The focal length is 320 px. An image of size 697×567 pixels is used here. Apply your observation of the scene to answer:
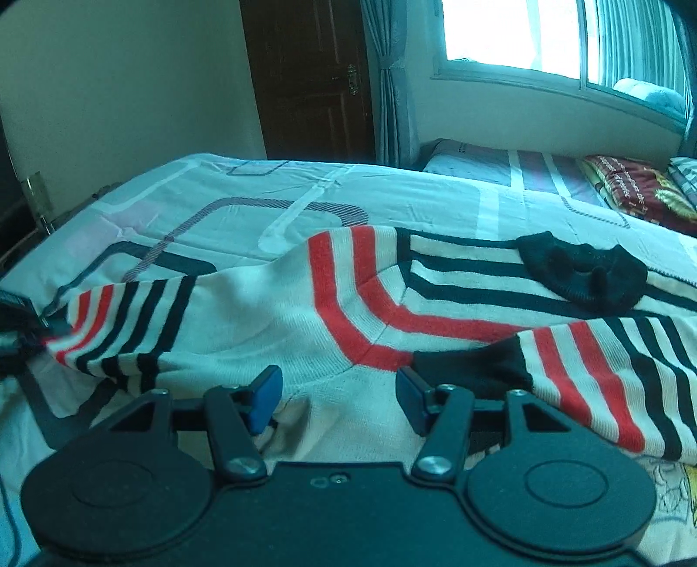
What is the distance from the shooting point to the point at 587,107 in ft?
3.86

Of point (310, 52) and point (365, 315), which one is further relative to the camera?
point (310, 52)

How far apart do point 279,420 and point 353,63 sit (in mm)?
2022

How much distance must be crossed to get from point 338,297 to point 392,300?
40 millimetres

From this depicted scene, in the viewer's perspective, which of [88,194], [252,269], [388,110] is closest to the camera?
[252,269]

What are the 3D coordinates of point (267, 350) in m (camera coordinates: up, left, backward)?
(-0.035, 0.050, -0.208)

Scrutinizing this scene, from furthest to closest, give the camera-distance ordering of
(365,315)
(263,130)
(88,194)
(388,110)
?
(263,130)
(388,110)
(88,194)
(365,315)

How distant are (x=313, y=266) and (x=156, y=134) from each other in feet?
5.53

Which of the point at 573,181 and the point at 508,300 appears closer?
the point at 508,300

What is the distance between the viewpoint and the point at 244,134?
2.04 metres

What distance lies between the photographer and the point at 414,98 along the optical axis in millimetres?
1583

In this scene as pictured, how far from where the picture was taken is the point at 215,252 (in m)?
0.35

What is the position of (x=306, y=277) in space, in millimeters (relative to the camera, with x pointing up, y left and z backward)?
(16, 29, -258)

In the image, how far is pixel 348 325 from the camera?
8.79 inches

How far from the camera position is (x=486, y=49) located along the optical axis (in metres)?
1.34

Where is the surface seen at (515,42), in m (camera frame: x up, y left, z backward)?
(1.468, -0.993, -1.239)

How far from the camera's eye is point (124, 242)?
1.305 feet

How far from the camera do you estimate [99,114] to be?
99.7 cm

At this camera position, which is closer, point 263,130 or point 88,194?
point 88,194

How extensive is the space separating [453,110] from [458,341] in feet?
5.89

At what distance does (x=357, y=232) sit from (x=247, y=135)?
2202 millimetres

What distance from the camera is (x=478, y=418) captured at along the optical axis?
8.6 centimetres

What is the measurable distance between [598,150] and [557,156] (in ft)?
0.92
